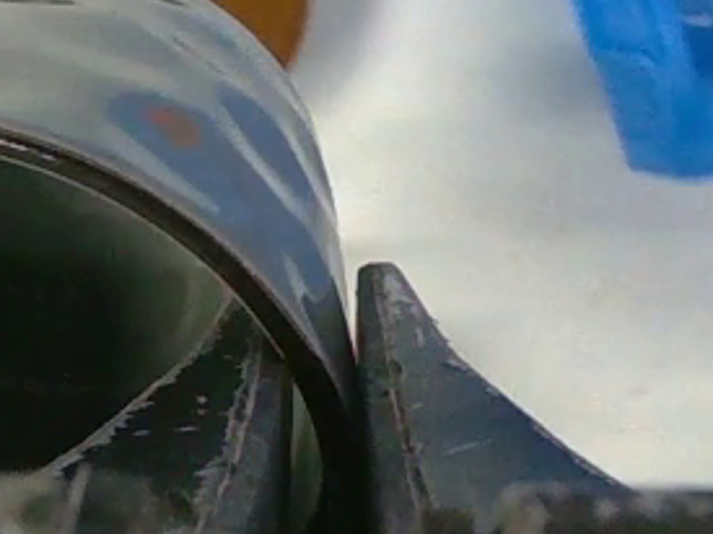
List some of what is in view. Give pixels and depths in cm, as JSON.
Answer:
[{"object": "dark mug", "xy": [50, 94], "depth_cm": 10.9}]

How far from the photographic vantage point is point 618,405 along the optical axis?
0.414m

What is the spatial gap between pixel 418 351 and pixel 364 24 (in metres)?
0.263

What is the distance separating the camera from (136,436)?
8.8 cm

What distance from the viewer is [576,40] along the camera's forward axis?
0.381 metres

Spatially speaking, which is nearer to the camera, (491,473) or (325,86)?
(491,473)

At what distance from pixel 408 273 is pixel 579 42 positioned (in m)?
0.099

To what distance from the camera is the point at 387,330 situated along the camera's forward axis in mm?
112

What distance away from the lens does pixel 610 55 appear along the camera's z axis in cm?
34.7

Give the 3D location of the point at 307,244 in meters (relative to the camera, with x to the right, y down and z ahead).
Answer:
(-0.005, -0.003, 0.123)

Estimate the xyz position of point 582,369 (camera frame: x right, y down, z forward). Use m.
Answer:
(0.080, 0.036, 0.406)

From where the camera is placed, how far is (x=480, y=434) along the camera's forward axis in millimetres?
88

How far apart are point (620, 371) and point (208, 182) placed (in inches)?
12.77

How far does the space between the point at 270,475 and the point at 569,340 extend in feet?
1.090

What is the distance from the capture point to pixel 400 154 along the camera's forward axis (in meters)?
0.369

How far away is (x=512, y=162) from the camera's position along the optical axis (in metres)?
0.382
